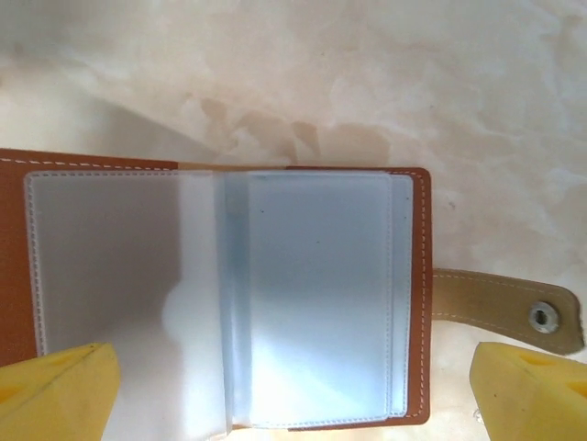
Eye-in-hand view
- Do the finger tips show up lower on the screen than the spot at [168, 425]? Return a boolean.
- False
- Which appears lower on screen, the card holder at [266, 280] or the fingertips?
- The fingertips
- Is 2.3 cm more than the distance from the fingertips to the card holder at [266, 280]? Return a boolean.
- False
